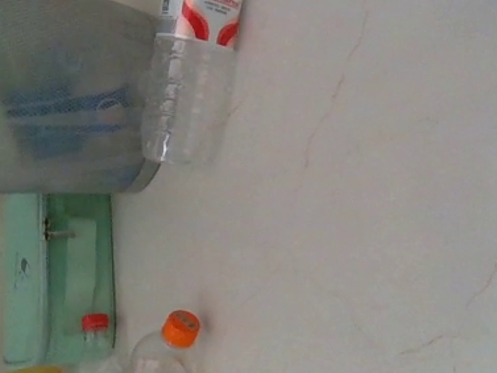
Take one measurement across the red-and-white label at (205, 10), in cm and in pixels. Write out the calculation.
True size ≈ 6.4 cm
Opposite edges: (162, 3), (239, 17)
Apparent size = √((239 - 162)² + (17 - 3)²) = 78 px
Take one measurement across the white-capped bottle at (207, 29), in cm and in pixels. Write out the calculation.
True size ≈ 6.3 cm
Opposite edges: (161, 23), (237, 34)
Apparent size = √((237 - 161)² + (34 - 23)²) = 77 px
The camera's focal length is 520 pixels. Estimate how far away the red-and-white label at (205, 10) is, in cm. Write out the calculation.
Depth = focal length × true size / apparent size = 520 × 6.4 / 78 = 42.7 cm
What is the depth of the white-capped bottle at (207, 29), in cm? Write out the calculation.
Depth = focal length × true size / apparent size = 520 × 6.3 / 77 = 42.5 cm
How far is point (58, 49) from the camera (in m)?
0.46
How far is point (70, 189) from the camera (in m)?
0.56
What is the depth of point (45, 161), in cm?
50.6
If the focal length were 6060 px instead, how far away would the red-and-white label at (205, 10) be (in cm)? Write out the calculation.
Depth = focal length × true size / apparent size = 6060 × 6.4 / 78 = 497.2 cm
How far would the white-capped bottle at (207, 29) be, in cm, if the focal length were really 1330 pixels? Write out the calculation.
Depth = focal length × true size / apparent size = 1330 × 6.3 / 77 = 108.8 cm
